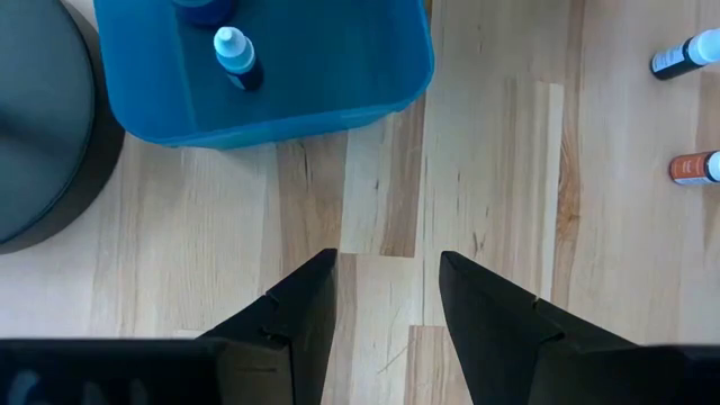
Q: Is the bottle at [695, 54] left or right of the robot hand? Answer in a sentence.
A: In the photo, the bottle at [695, 54] is found to the right of the gripper.
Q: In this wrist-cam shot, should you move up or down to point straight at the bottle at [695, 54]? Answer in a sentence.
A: Per the wrist feed, pointing the jaws at the bottle at [695, 54] needs a move up.
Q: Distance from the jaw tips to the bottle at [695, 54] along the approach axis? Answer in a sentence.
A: Along where the gripper points, the separation between its tips and the bottle at [695, 54] is 0.127 meters.
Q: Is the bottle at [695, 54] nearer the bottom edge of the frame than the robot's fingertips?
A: No.
